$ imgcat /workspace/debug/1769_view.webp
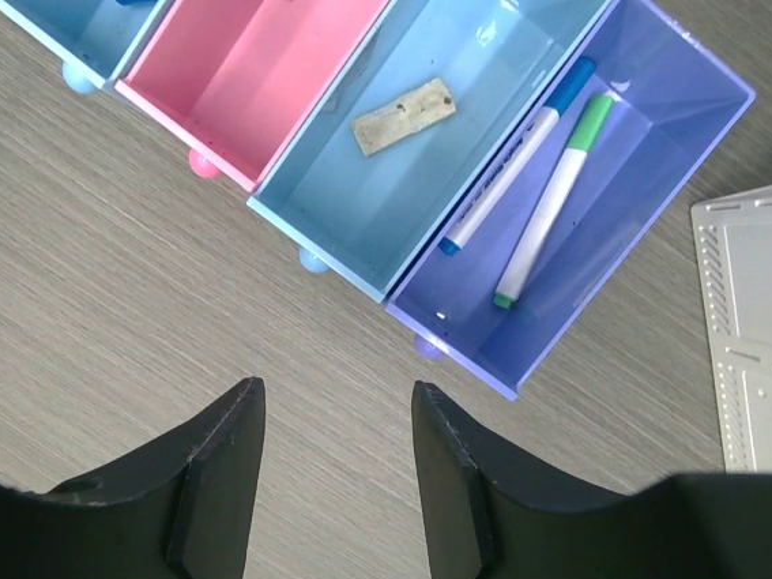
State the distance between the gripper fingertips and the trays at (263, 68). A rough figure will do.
The gap is 0.22 m.
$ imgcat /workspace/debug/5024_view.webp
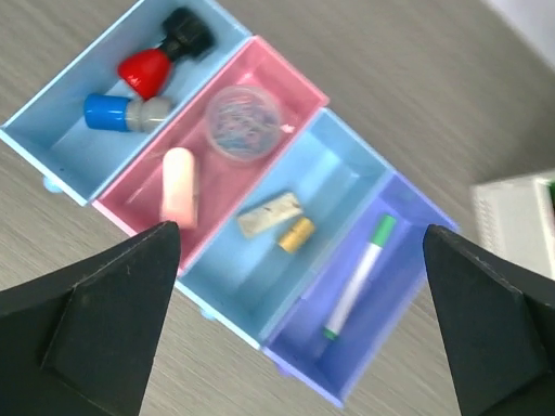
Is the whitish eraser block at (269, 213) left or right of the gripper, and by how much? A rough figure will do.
Roughly 0.03 m left for the whitish eraser block at (269, 213).
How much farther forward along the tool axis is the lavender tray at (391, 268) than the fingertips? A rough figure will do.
I'd say 0.10 m.
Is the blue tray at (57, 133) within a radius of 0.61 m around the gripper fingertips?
yep
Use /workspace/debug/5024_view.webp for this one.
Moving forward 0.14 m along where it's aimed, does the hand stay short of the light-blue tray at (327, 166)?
yep
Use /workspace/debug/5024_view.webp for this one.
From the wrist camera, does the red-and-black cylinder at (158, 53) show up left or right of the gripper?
left
